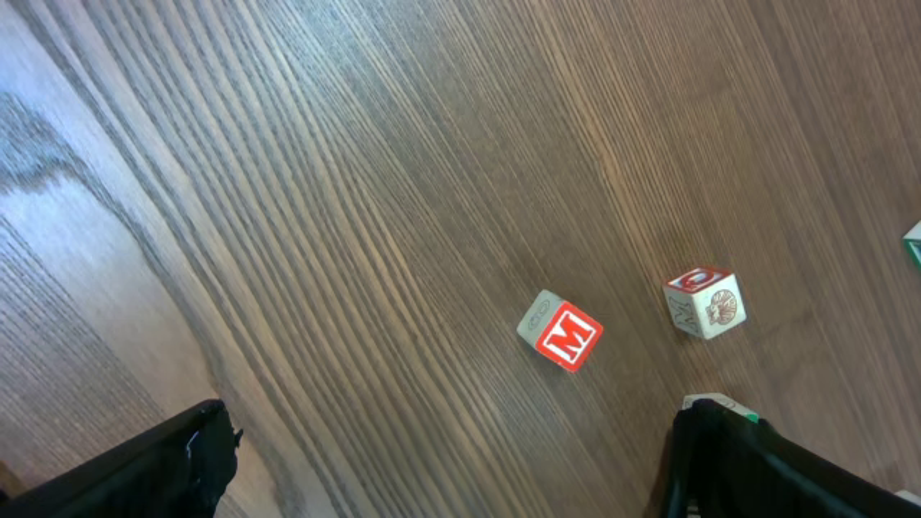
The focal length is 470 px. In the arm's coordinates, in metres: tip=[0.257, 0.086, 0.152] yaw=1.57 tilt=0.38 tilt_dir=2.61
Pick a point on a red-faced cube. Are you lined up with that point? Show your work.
Red-faced cube: at (561, 331)
Spot straight below the gripper: (399, 282)
Error right in the image: about 0.083 m
Error up in the image: about -0.024 m
Image right, in the arm's axes = (cos(yaw), sin(yaw)) = (cos(1.57), sin(1.57)) = (0.001, 1.000)
Image up, in the arm's axes = (-sin(yaw), cos(yaw)) = (-1.000, 0.001)
Move = error right * image right + error up * image up = 0.083 * (0.001, 1.000) + (-0.024) * (-1.000, 0.001) = (0.024, 0.083) m
Goal = tip + move = (0.257, 0.086) + (0.024, 0.083) = (0.281, 0.169) m
Length of the move = sqrt(0.024^2 + 0.083^2) = 0.086 m
Lined up (within 0.02 m)? 0.086 >= 0.02, so no
